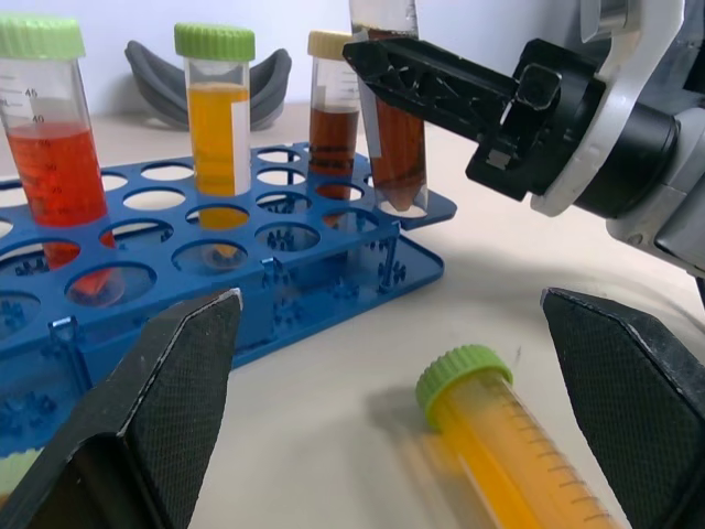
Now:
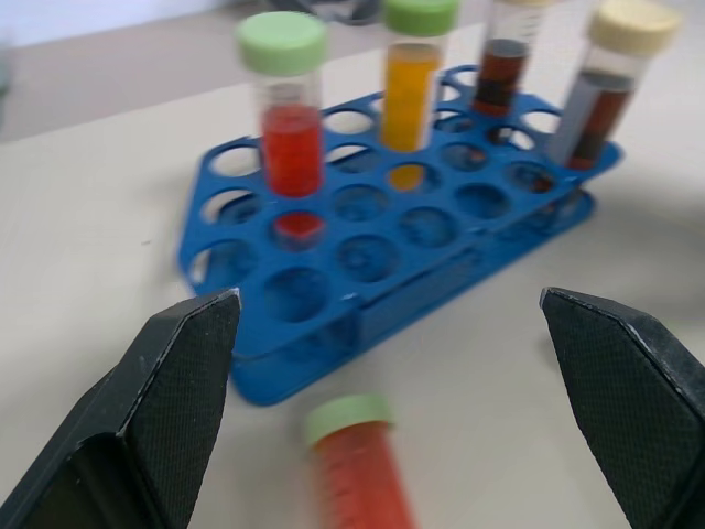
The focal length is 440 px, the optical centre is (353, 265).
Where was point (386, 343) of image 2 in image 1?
hidden
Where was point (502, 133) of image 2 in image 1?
[334, 189]
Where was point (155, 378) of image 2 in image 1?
on the gripper
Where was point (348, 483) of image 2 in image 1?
out of view
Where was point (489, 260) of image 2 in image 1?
[314, 315]
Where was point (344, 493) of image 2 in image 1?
out of view
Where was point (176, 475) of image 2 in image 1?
on the gripper
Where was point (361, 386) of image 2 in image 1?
hidden
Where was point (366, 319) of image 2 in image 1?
hidden
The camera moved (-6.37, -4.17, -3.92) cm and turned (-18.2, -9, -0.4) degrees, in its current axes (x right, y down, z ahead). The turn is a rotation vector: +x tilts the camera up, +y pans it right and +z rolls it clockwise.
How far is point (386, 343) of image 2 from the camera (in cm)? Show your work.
In image 1: hidden, so can't triangulate
Depth ≈ 22.2 cm
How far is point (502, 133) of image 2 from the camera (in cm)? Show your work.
In image 1: (334, 189)
Lens distortion: small
With the camera's turn undone = (334, 189) rotated by (18.2, 9, 0.4) degrees = (407, 30)
Shift in y = 30 − 133 = -103 px
Pixels from centre = 30 − 265 = -235 px
Depth = (focal length × move down − pixels from centre × move ahead) / shift = (440 × (-4.17) − (-235) × (-3.92)) / (-103) = (-1834.8 − 921.2) / (-103) = -2756 / (-103) = 26.8 cm
